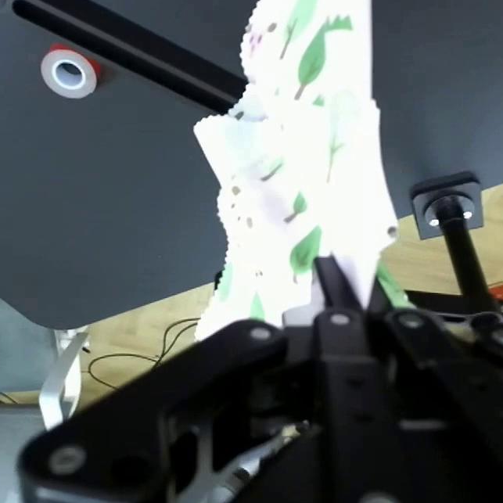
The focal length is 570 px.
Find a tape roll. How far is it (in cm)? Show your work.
Location: (69, 71)
Edges: (42, 61), (95, 87)
Size in pixels = √((95 - 42)² + (87 - 61)²) = 59 px
True size ≈ 5.4 cm
Distance from the camera = focal length × true size / size in pixels = 570 × 5.4 / 59 = 52.2 cm
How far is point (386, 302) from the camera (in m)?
0.140
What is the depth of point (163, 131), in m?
0.626
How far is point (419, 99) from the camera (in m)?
0.588
